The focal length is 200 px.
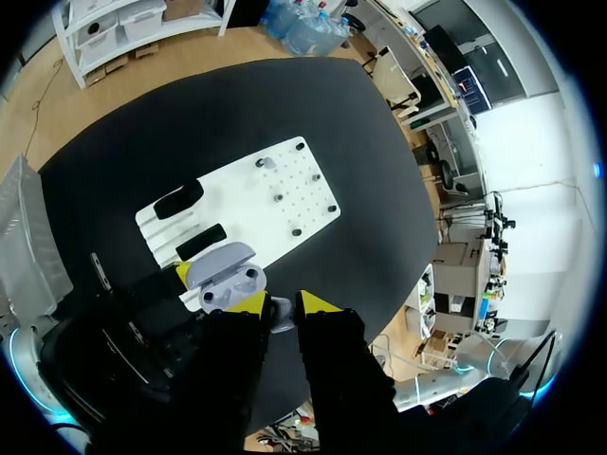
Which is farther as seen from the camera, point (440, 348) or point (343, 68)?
point (440, 348)

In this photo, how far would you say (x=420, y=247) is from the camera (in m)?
0.495

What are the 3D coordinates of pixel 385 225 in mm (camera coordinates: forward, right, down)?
(422, 215, 9)

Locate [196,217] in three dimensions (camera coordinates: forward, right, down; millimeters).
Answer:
(249, -126, -5)

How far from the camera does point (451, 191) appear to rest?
144.2 cm

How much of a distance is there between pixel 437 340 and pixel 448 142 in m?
2.348

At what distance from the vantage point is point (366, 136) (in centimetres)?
42.1

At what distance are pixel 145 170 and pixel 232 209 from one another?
146 millimetres

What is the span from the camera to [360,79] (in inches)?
17.69

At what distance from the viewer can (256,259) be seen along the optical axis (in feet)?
0.925

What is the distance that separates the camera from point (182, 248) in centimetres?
21.8

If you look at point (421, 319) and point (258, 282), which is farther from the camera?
point (421, 319)

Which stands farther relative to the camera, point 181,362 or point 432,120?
point 432,120

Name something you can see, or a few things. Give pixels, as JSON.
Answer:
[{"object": "earbud", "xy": [278, 312]}]

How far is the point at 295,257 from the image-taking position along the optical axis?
0.317 m

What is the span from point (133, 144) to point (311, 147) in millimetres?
304

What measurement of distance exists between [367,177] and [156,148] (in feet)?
1.316

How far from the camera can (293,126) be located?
33.4 cm
